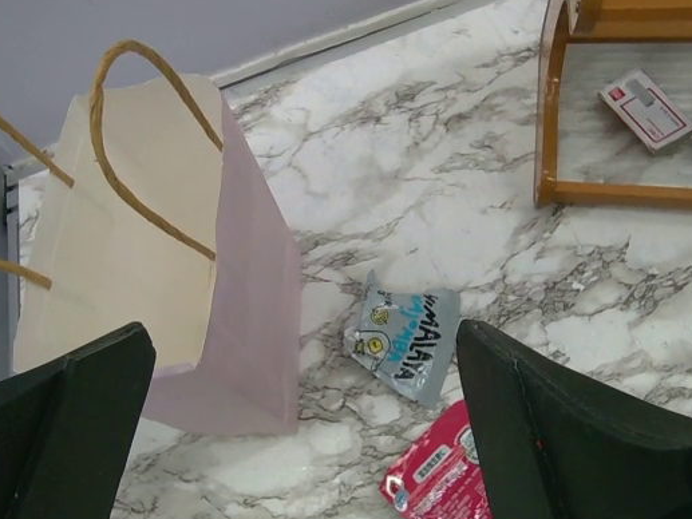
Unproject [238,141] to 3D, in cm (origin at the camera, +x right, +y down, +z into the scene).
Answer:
(-5.8, -6.3, 28.0)

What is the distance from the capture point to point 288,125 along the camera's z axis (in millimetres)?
512

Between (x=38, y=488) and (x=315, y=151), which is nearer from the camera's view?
(x=38, y=488)

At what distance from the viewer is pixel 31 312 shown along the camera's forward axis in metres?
0.231

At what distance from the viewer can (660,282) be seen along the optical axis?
0.391m

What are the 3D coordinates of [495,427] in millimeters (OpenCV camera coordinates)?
(34, 38, 118)

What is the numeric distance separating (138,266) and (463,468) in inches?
9.89

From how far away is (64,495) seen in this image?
3.79 inches

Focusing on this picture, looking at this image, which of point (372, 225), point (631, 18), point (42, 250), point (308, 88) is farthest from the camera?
point (308, 88)

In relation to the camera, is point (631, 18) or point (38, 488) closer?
point (38, 488)

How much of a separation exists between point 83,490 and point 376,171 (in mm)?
398

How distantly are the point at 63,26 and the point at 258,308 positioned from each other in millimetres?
366

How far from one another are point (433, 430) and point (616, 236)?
207mm

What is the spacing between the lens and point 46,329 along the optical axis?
0.769 feet

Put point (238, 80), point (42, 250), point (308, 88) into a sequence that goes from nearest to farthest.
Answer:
point (42, 250) < point (308, 88) < point (238, 80)

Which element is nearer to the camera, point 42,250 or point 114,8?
point 42,250

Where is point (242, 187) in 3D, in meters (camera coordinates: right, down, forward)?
(-0.055, -0.038, 0.277)

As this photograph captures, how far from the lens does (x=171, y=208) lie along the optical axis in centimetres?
34.5

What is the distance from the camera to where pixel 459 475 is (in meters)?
0.349

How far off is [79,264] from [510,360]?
0.233 metres

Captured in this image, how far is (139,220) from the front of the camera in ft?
1.077

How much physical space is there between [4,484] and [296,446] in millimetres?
323

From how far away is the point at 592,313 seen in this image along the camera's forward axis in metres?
0.390
